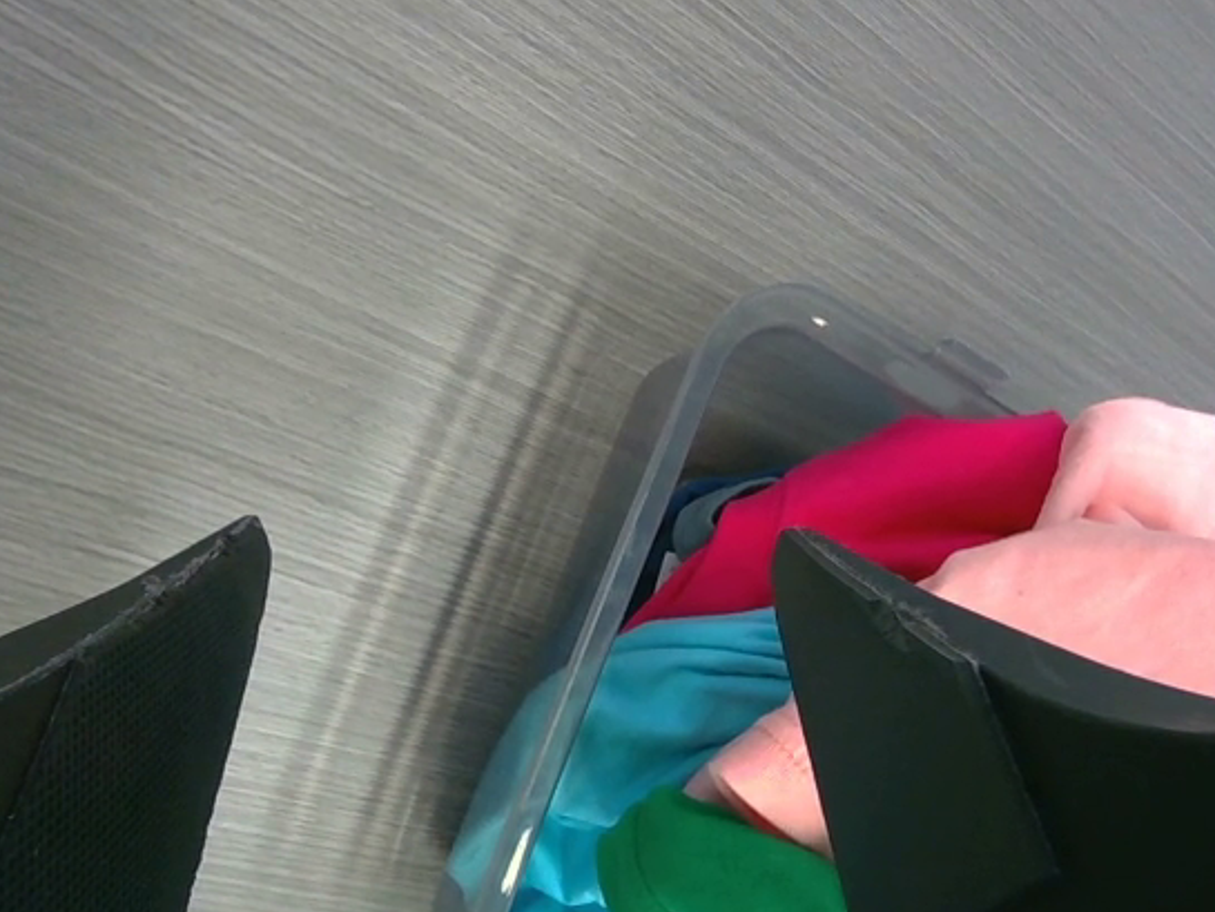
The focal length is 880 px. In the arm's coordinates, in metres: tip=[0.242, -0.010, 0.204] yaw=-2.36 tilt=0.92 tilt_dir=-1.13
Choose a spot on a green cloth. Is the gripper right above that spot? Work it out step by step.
Green cloth: at (681, 859)
Where the gripper would land: (317, 464)
Gap right in the picture ~ 0.082 m
Gap up in the picture ~ -0.111 m
Picture right, in the arm's axes = (cos(yaw), sin(yaw)) = (cos(-2.36), sin(-2.36)) = (-0.710, -0.704)
Picture up, in the arm's axes = (-sin(yaw), cos(yaw)) = (0.704, -0.710)
Move = gap right * picture right + gap up * picture up = 0.082 * (-0.710, -0.704) + (-0.111) * (0.704, -0.710) = (-0.136, 0.021) m
Goal = tip + move = (0.242, -0.010) + (-0.136, 0.021) = (0.106, 0.011) m
Length of the move = sqrt((-0.136)**2 + 0.021**2) = 0.138 m
Lined up (within 0.02 m)? 0.138 >= 0.02, so no
